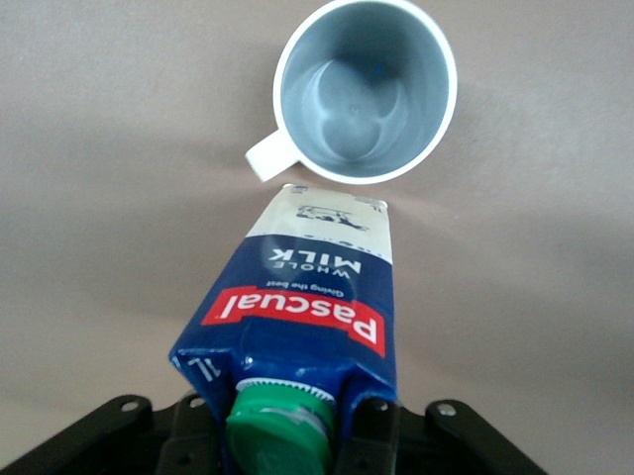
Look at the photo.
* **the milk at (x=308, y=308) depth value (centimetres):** 11.8
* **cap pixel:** (x=282, y=435)
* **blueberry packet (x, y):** Not in this picture.
